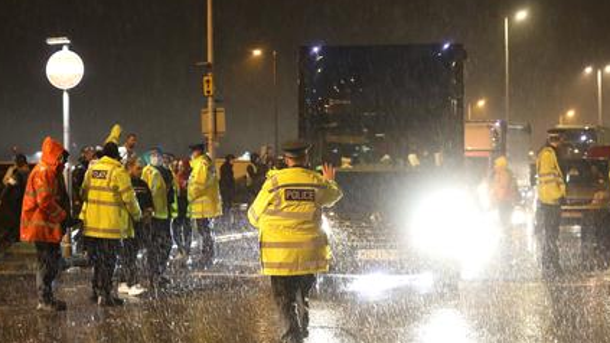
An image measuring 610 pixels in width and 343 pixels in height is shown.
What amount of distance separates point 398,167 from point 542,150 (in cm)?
221

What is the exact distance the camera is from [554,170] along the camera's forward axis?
1312 cm

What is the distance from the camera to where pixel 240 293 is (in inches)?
455

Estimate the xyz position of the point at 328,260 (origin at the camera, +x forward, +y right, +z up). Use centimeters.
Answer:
(715, 18, -68)

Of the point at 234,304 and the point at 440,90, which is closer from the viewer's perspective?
the point at 234,304

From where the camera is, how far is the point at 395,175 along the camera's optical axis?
1172 cm

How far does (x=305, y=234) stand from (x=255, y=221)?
39cm

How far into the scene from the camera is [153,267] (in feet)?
39.5

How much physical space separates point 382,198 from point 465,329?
3.13 metres

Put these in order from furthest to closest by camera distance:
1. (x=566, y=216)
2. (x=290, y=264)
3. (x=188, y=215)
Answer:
(x=566, y=216), (x=188, y=215), (x=290, y=264)

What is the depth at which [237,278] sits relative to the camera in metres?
13.1

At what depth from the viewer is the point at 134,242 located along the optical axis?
454 inches

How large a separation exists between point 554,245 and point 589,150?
17.1 metres

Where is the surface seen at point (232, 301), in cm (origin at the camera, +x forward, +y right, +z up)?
(1081, -84, -151)

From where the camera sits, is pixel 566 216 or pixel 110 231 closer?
pixel 110 231

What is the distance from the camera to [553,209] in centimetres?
1320

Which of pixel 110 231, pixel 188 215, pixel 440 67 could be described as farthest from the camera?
pixel 188 215

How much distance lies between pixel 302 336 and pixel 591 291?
5.33 metres

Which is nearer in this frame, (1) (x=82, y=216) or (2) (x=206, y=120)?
(1) (x=82, y=216)

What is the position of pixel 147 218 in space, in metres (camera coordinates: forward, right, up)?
(11.95, -2.00, -0.60)

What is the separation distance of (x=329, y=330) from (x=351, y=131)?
5.41m

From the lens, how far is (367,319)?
936 centimetres

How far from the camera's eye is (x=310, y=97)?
513 inches
